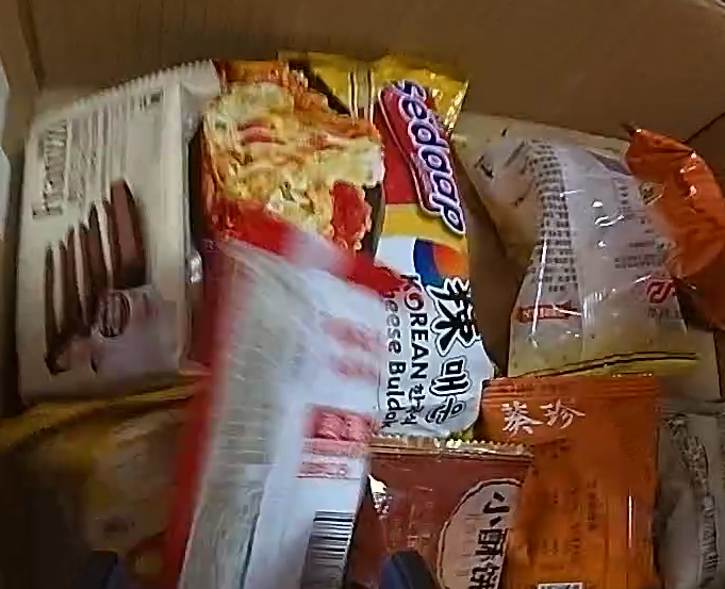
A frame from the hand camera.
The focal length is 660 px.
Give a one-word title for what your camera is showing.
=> Snacks
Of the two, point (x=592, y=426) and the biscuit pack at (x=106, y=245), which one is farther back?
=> Point (x=592, y=426), it's more distant.
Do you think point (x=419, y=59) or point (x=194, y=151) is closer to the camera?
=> The closer one is point (x=194, y=151).
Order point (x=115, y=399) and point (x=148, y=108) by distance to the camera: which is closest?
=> It looks like point (x=115, y=399) is nearer.
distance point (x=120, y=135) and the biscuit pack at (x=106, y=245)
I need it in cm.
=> 3.8 cm
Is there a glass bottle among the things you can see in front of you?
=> No, I don't see a glass bottle here.
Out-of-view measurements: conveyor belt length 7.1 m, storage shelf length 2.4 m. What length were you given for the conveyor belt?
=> 7.1 m
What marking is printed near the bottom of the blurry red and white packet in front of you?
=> It has a black-and-white barcode printed on it.
